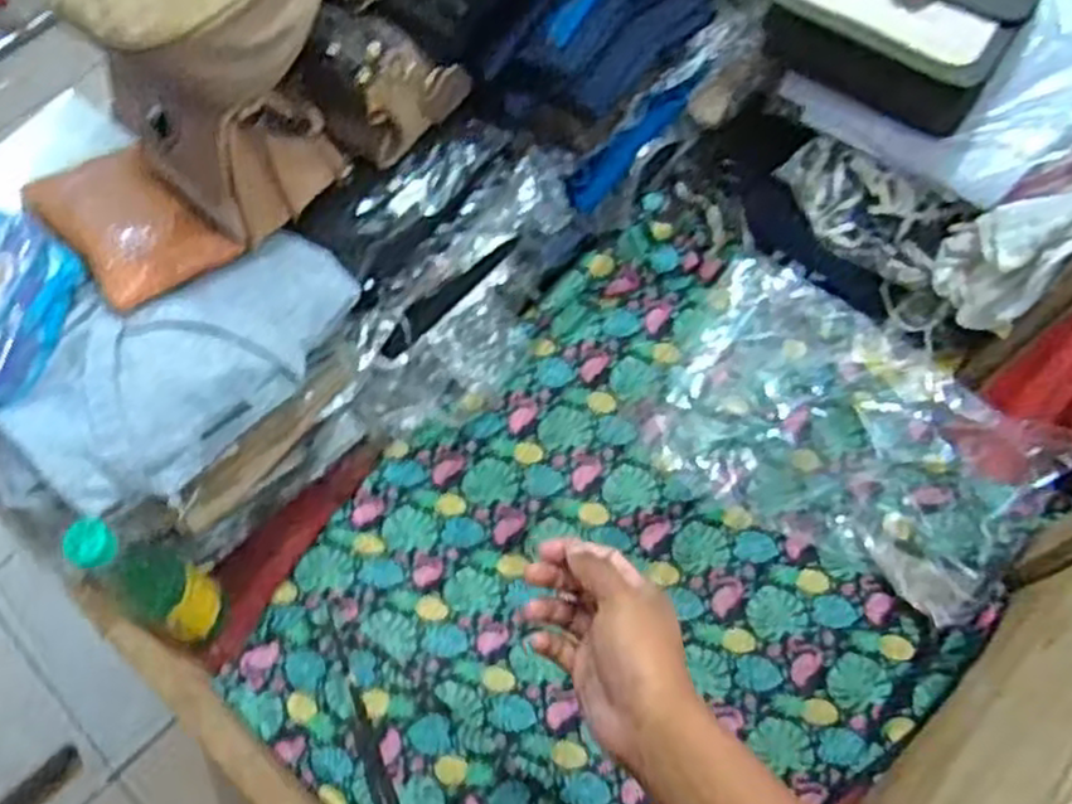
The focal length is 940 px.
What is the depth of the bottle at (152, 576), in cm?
74.9
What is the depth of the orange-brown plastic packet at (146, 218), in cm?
75.0
